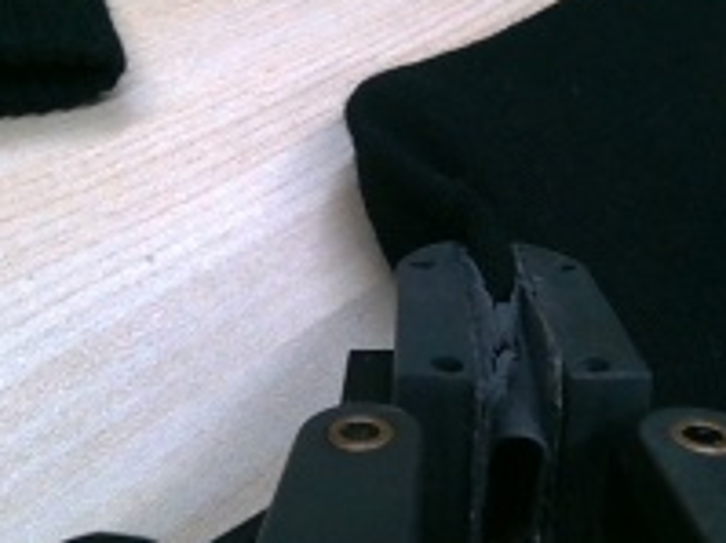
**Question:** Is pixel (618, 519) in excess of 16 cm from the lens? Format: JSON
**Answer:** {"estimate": false}

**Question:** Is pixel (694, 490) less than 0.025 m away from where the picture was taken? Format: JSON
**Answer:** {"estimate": false}

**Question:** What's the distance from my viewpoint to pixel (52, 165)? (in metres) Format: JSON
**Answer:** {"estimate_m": 0.122}

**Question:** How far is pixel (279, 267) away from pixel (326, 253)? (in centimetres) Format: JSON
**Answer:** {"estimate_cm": 0.8}

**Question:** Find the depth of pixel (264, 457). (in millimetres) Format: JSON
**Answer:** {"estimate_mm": 104}

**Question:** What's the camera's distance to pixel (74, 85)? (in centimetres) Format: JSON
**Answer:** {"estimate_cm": 12.6}

